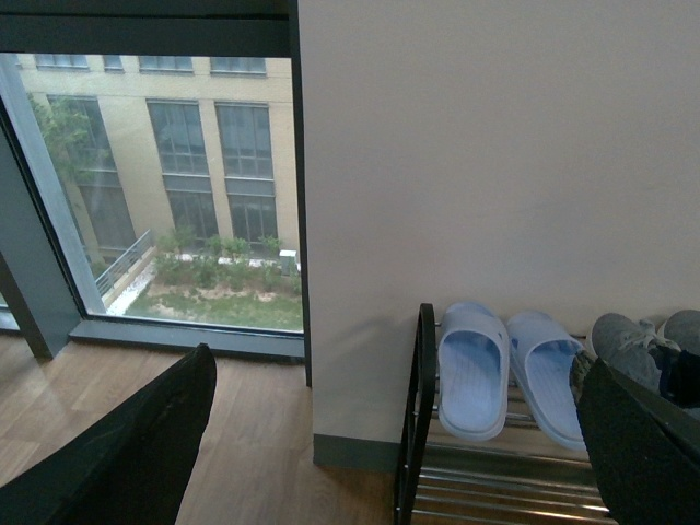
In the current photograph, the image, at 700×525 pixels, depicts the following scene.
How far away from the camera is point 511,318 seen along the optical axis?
2.066ft

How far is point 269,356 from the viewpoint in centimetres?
137.8

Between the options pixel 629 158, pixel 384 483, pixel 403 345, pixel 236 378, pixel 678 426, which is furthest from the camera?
pixel 236 378

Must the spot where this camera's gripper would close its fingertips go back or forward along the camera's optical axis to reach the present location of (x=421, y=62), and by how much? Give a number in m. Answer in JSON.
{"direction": "forward", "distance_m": 0.382}

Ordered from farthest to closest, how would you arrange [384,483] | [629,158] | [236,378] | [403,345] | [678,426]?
1. [236,378]
2. [384,483]
3. [403,345]
4. [629,158]
5. [678,426]

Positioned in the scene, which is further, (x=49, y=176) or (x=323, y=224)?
(x=49, y=176)

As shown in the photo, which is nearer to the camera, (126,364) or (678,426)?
(678,426)

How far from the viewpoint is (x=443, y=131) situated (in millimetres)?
524

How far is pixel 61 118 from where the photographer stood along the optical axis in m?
1.036

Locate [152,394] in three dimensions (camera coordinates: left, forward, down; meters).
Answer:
(0.036, 0.079, 0.023)

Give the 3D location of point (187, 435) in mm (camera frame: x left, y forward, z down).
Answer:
(32, 85, 33)

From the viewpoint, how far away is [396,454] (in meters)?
0.864

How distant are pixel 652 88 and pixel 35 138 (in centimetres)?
130.0

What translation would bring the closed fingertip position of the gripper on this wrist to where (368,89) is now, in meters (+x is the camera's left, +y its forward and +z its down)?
(-0.013, 0.404, -0.230)

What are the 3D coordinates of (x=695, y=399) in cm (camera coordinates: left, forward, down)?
(-40.7, 51.0, 15.5)

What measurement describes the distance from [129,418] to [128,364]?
1.507 metres

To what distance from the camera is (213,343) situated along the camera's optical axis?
1403mm

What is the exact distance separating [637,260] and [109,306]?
1.423 metres

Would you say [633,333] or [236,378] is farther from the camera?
[236,378]

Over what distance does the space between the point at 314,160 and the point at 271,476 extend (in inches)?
32.77

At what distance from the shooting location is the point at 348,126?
53.3cm

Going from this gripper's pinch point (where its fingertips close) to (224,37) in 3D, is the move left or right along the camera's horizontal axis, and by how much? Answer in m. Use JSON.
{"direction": "left", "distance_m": 0.196}

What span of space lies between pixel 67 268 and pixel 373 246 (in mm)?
1163

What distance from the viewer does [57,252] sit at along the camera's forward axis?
1.305 m

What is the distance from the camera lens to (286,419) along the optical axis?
1215 millimetres

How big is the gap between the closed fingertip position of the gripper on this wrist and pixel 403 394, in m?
0.692

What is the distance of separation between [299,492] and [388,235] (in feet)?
2.397
